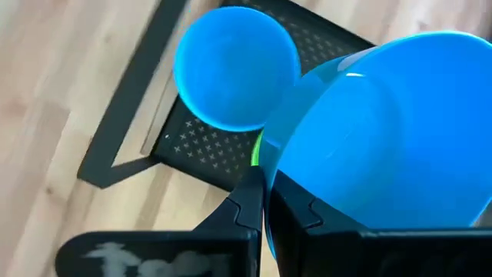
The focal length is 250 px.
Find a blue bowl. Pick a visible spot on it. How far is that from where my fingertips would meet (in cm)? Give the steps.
Where the fingertips would meet: pixel (269, 180), depth ≈ 10.9 cm
Blue bowl: pixel (238, 64), depth ≈ 28.5 cm
Forward = object depth - fingertip depth = 28.5 - 10.9 = 17.6 cm
Right of the fingertips ≈ -1.8 cm
Down from the fingertips ≈ -10.2 cm
Total distance = sqrt(forward^2 + right^2 + down^2) = sqrt(17.6^2 + (-1.8)^2 + (-10.2)^2) = 20.4 cm
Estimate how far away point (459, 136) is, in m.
0.128
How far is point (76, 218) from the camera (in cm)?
27.9
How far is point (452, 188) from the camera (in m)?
0.130
